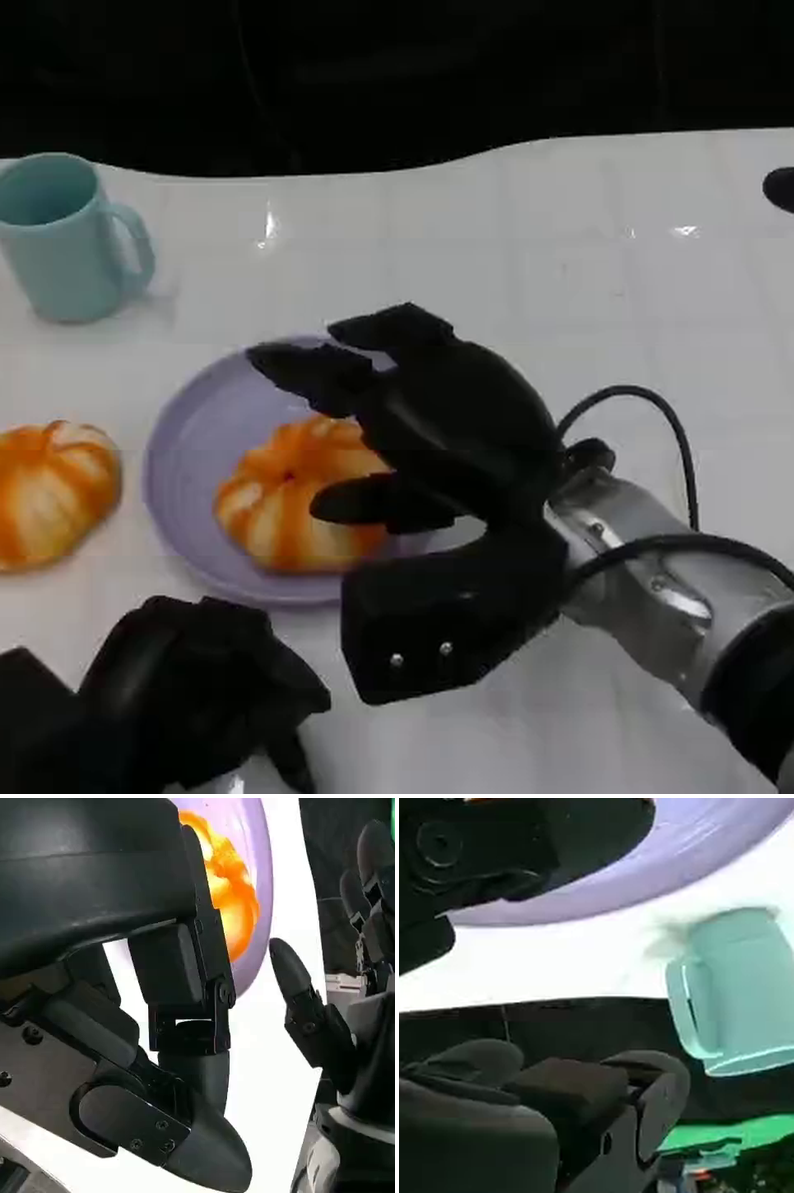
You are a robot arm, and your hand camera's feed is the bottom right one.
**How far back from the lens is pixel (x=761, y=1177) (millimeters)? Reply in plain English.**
Depth: 4139 mm.

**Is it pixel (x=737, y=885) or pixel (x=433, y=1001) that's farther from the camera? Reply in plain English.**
Pixel (x=433, y=1001) is more distant.

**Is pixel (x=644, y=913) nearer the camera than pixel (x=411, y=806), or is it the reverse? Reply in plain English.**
Going with pixel (x=411, y=806).

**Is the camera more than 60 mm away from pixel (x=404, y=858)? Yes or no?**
Yes.

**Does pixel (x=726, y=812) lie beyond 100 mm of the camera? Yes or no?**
Yes.

